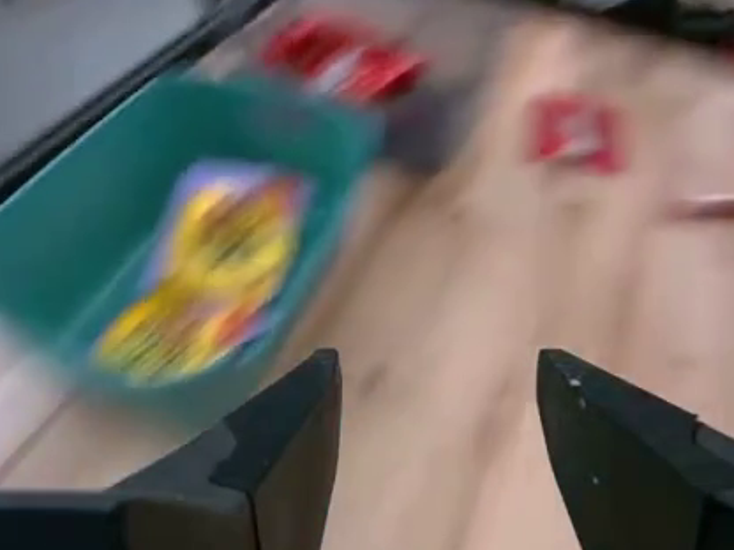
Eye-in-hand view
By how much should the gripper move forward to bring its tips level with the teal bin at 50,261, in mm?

Roughly 194 millimeters.

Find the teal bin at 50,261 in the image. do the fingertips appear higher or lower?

Lower.

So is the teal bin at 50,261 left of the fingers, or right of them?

Left.

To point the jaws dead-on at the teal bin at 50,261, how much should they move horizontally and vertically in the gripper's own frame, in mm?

195 millimeters to the left; 44 millimeters down.

